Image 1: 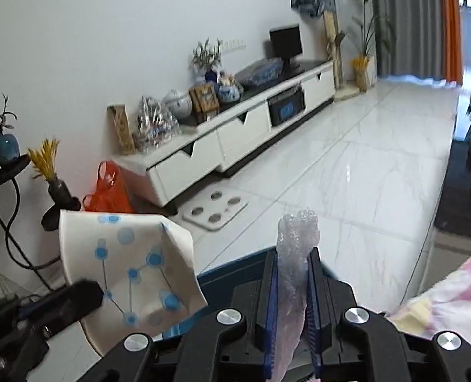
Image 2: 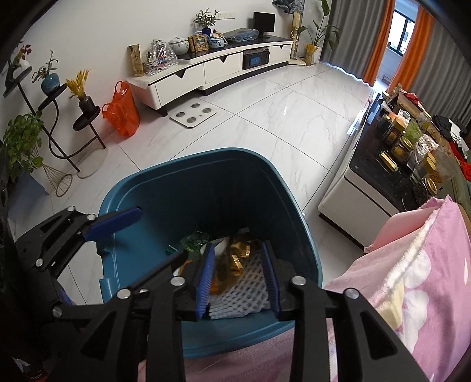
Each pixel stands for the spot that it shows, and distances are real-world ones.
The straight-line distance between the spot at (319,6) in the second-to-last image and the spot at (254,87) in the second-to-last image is 5ft.
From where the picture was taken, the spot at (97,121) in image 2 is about 3ft away.
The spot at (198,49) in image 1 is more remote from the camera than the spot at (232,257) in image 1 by 2ft.
